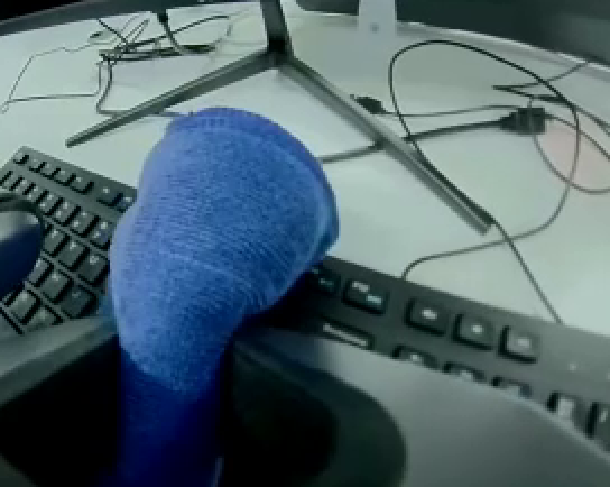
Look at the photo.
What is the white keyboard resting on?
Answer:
The keyboard is actually black, and it rests on a pale desk.
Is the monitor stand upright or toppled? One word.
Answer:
Upright
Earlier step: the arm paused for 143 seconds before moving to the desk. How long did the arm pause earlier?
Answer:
143 seconds
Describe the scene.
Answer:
A blue knitted fabric item, possibly a sock, is at the gripper in the foreground. Behind it are a dark keyboard, a monitor stand and loose black cables on a pale desk.
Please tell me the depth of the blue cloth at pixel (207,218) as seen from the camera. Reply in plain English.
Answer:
That's 9.2 cm.
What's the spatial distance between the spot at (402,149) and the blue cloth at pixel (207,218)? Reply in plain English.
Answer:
16.5 cm or so.
